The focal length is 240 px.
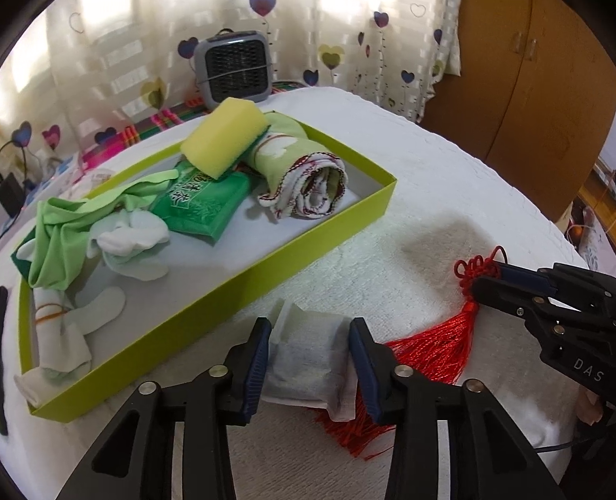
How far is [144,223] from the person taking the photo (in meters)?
0.125

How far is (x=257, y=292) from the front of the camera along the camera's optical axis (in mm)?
123

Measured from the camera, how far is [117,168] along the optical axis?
222 mm

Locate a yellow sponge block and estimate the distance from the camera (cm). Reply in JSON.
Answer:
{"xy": [225, 138], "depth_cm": 14.8}

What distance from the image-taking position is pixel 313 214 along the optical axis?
0.522ft

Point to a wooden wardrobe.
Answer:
[527,72]

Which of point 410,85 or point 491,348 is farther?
point 410,85

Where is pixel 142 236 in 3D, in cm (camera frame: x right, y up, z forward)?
(-9.5, 0.9, 11.7)

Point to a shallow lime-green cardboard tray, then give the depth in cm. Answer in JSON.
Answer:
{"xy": [239, 284], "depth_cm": 10.5}

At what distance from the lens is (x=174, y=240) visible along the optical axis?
14.9 cm

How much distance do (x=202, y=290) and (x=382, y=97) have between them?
0.936 m

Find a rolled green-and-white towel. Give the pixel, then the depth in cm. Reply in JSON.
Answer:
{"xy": [306, 179], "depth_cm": 13.8}

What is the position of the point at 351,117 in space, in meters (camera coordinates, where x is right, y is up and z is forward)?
(0.059, 0.184, 0.300)

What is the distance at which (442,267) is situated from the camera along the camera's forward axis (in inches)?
5.76

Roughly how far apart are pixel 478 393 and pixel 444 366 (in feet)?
0.169

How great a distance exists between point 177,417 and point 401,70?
0.960 m

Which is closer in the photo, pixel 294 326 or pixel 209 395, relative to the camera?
pixel 209 395

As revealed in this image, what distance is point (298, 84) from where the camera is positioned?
0.475m

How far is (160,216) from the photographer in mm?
145

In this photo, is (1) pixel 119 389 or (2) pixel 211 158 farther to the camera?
(2) pixel 211 158

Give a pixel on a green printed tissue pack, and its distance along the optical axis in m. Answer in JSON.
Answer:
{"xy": [199, 201], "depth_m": 0.144}

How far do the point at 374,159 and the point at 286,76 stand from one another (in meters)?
0.409

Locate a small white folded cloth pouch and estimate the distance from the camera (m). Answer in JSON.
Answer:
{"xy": [310, 361], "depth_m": 0.102}
